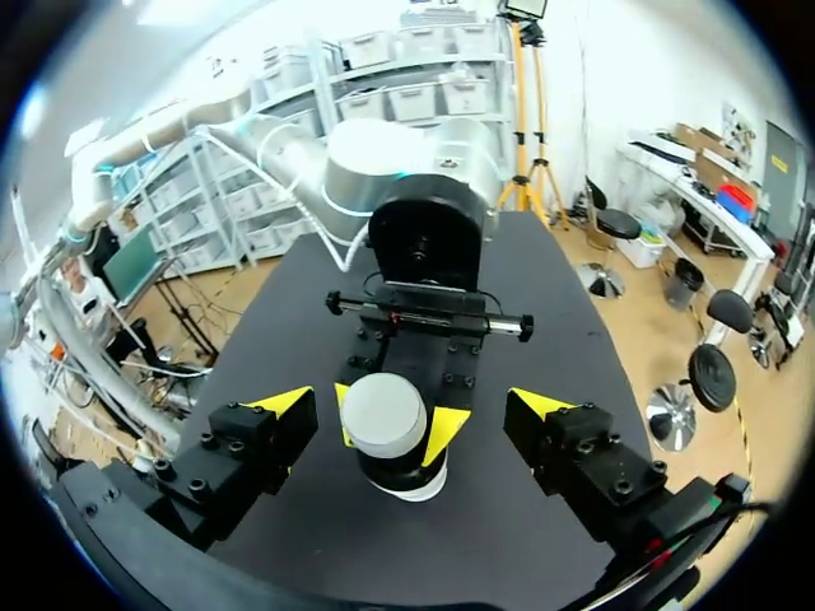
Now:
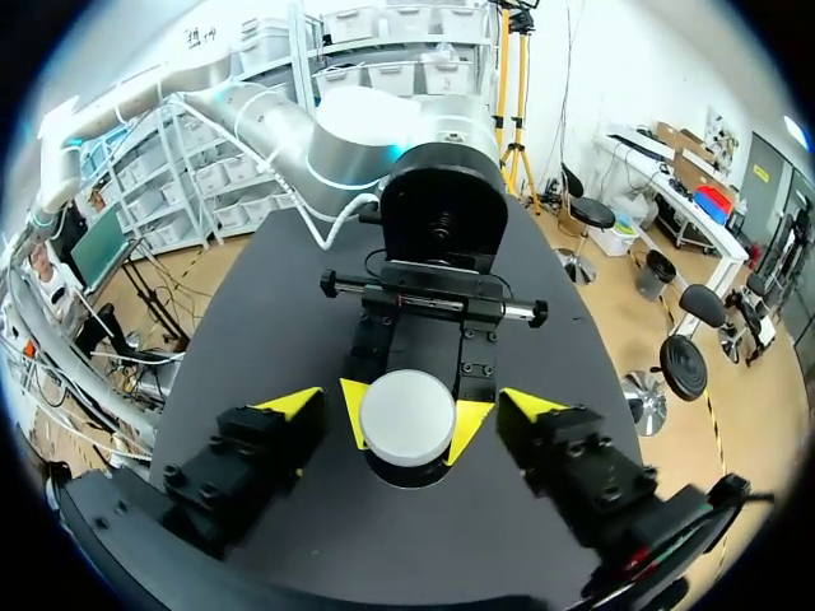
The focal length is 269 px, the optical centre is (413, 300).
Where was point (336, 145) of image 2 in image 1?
[347, 176]
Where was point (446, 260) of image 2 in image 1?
[436, 280]
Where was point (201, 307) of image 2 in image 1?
[232, 325]
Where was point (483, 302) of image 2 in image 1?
[467, 318]
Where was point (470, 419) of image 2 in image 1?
[448, 424]
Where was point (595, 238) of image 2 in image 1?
[623, 250]
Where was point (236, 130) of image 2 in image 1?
[258, 161]
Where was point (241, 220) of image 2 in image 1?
[273, 243]
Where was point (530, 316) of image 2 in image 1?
[517, 330]
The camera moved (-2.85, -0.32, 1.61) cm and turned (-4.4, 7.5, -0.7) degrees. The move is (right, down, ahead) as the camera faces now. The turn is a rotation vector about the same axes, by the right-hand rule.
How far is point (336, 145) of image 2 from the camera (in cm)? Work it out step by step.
Match in image 1: (347, 176)
Lens distortion: too large to triangulate
Estimated depth ~ 23.2 cm
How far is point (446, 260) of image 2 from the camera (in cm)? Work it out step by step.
Match in image 1: (436, 280)
Lens distortion: small
With the camera's turn undone = (436, 280) rotated by (4.4, -7.5, 0.7) degrees = (401, 259)
Parallax in x = 401 - 446 = -45 px
Pixels from centre = 401 - 413 = -12 px
Depth = (focal length * move right - pixels from centre * move ahead) / parallax = (269 * (-2.85) - (-12) * 1.61) / (-45) = (-766.65 - (-19.32)) / (-45) = -747.33 / (-45) = 16.6 cm
